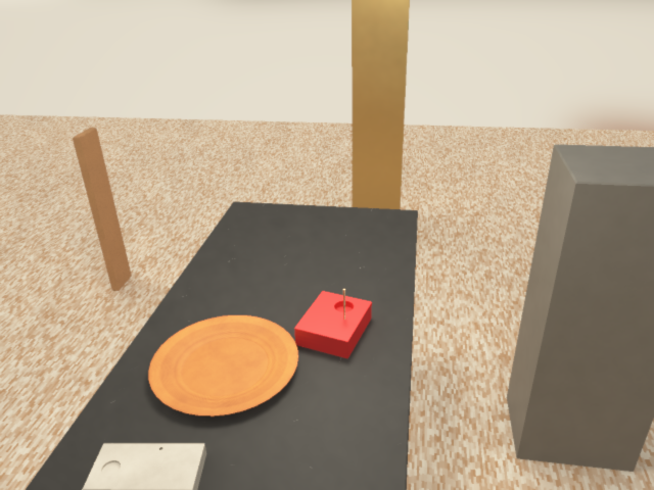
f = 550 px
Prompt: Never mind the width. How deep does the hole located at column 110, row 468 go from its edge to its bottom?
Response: 0.4 centimeters

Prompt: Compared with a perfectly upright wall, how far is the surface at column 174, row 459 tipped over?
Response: 90°

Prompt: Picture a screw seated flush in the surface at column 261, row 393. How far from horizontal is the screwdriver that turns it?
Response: 78°

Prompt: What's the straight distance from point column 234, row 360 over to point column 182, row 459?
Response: 22.6 centimeters

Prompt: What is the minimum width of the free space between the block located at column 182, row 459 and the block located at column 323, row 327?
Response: 26.6 centimeters

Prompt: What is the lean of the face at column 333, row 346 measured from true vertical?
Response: 0°

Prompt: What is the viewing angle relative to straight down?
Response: 60°

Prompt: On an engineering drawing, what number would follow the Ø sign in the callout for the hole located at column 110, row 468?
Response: 2.6 centimeters

